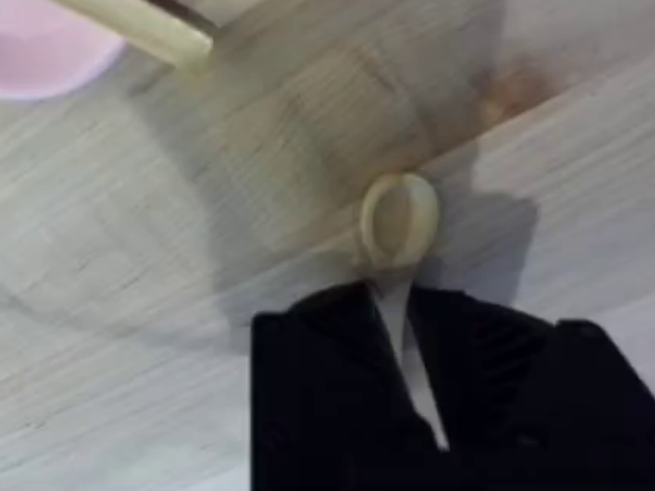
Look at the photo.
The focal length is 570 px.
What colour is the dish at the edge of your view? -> Light pink
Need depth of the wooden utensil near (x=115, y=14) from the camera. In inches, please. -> Looks like 5.6 inches.
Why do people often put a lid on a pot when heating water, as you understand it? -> A lid keeps the heat in, so the water boils faster.
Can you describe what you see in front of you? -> My gripper's fingers are around a pale, spoon-like utensil over a light wood-grain surface, with part of a rounded dish and a stick-like object in the upper corner.
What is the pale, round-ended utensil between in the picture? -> The two gripper fingers
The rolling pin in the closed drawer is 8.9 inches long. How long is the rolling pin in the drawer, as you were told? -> The rolling pin is 8.9 inches long.
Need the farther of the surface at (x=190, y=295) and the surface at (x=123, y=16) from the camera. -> The surface at (x=190, y=295) is farther.
